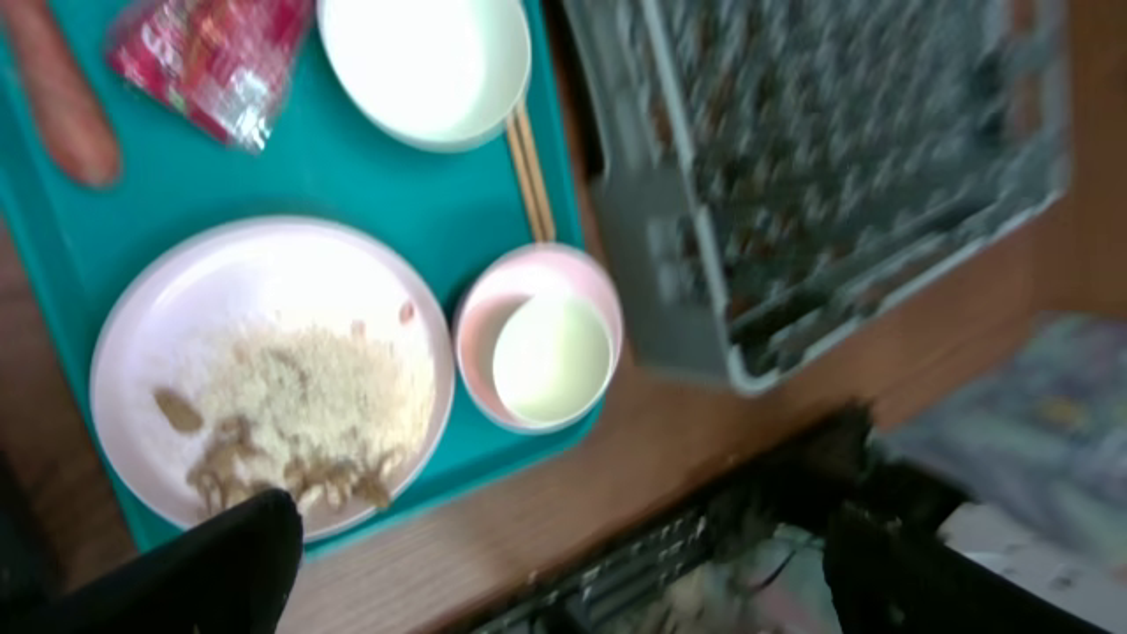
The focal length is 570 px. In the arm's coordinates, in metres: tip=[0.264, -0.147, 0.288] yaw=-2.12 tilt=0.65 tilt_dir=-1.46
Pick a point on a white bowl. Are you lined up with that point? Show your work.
White bowl: at (428, 55)
Spot straight below the gripper: (319, 342)
Offset right in the image ≈ 0.053 m
Offset up in the image ≈ 0.162 m
Image right, in the arm's axes = (cos(yaw), sin(yaw)) = (cos(-2.12), sin(-2.12)) = (-0.522, -0.853)
Image up, in the arm's axes = (-sin(yaw), cos(yaw)) = (0.853, -0.522)
Move = offset right · image right + offset up · image up = 0.053 · (-0.522, -0.853) + 0.162 · (0.853, -0.522) = (0.111, -0.130) m
Target = tip + move = (0.264, -0.147) + (0.111, -0.130) = (0.375, -0.277) m
Length of the move = √(0.111² + (-0.130)²) = 0.171 m
Lined up (within 0.02 m)? 0.171 ≥ 0.02, so no
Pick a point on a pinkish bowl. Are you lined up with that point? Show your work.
Pinkish bowl: at (541, 270)
Spot straight below the gripper: (319, 342)
Offset right in the image ≈ 0.127 m
Offset up in the image ≈ 0.044 m
Image right, in the arm's axes = (cos(yaw), sin(yaw)) = (cos(-2.12), sin(-2.12)) = (-0.522, -0.853)
Image up, in the arm's axes = (-sin(yaw), cos(yaw)) = (0.853, -0.522)
Move = offset right · image right + offset up · image up = 0.127 · (-0.522, -0.853) + 0.044 · (0.853, -0.522) = (-0.029, -0.131) m
Target = tip + move = (0.264, -0.147) + (-0.029, -0.131) = (0.235, -0.278) m
Length of the move = √((-0.029)² + (-0.131)²) = 0.134 m
Lined up (within 0.02 m)? 0.134 ≥ 0.02, so no
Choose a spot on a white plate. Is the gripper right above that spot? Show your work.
White plate: at (284, 272)
Spot straight below the gripper: (319, 342)
Offset right in the image ≈ -0.018 m
Offset up in the image ≈ 0.042 m
Image right, in the arm's axes = (cos(yaw), sin(yaw)) = (cos(-2.12), sin(-2.12)) = (-0.522, -0.853)
Image up, in the arm's axes = (-sin(yaw), cos(yaw)) = (0.853, -0.522)
Move = offset right · image right + offset up · image up = -0.018 · (-0.522, -0.853) + 0.042 · (0.853, -0.522) = (0.045, -0.007) m
Target = tip + move = (0.264, -0.147) + (0.045, -0.007) = (0.309, -0.154) m
Length of the move = √(0.045² + (-0.007)²) = 0.046 m
Lined up (within 0.02 m)? 0.046 ≥ 0.02, so no
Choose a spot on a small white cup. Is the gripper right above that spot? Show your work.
Small white cup: at (553, 353)
Spot straight below the gripper: (319, 342)
Offset right in the image ≈ 0.127 m
Offset up in the image ≈ -0.007 m
Image right, in the arm's axes = (cos(yaw), sin(yaw)) = (cos(-2.12), sin(-2.12)) = (-0.522, -0.853)
Image up, in the arm's axes = (-sin(yaw), cos(yaw)) = (0.853, -0.522)
Move = offset right · image right + offset up · image up = 0.127 · (-0.522, -0.853) + (-0.007) · (0.853, -0.522) = (-0.072, -0.105) m
Target = tip + move = (0.264, -0.147) + (-0.072, -0.105) = (0.192, -0.252) m
Length of the move = √((-0.072)² + (-0.105)²) = 0.127 m
Lined up (within 0.02 m)? 0.127 ≥ 0.02, so no
